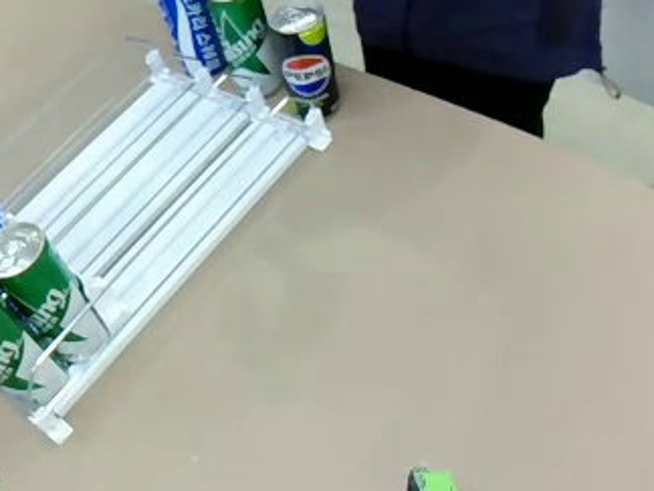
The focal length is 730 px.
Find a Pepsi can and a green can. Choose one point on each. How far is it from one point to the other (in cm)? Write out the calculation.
Pepsi can: pixel (297, 23), depth ≈ 63.5 cm
Green can: pixel (235, 3), depth ≈ 66.3 cm
Difference across the image ≈ 6.3 cm
Depth difference = 66.3 − 63.5 = 2.8 cm
Total distance = √(difference across the image² + depth difference²) = √(6.3² + 2.8²) = 6.9 cm
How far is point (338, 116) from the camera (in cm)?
71.4
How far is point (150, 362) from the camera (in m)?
0.61
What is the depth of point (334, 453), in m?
0.52
